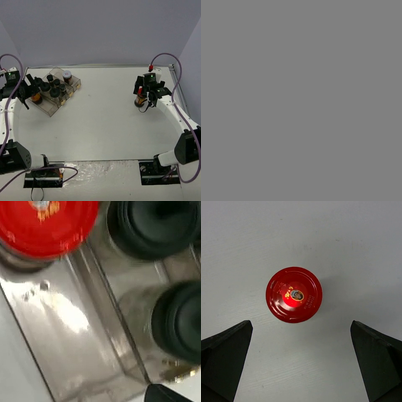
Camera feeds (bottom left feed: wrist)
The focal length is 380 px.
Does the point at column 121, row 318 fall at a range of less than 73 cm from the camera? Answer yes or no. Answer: yes
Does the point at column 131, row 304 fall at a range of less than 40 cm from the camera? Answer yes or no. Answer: yes
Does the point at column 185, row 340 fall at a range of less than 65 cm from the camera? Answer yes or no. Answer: yes
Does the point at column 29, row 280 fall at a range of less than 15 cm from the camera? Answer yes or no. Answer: no
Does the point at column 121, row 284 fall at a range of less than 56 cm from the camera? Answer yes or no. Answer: yes
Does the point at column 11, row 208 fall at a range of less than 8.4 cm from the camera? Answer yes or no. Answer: no
